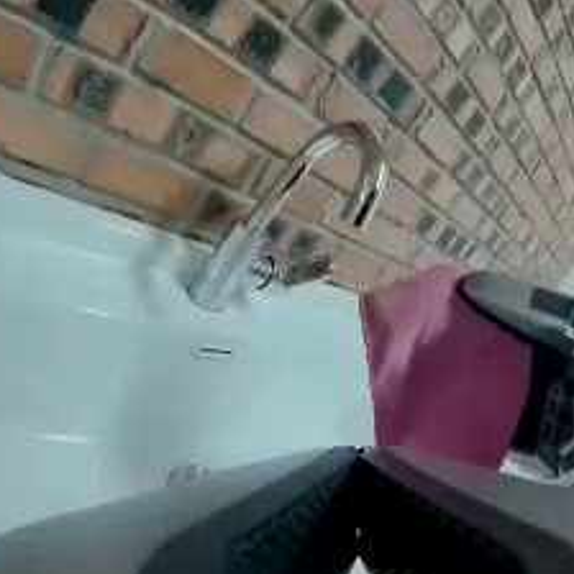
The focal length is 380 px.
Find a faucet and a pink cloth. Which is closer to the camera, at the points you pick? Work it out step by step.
Faucet: at (239, 257), depth ≈ 41.0 cm
Pink cloth: at (449, 380), depth ≈ 24.7 cm
Depths: 24.7 < 41.0
Closer to the camera: pink cloth
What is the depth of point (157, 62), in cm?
32.5
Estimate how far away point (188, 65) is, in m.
0.34
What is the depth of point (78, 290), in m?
0.32
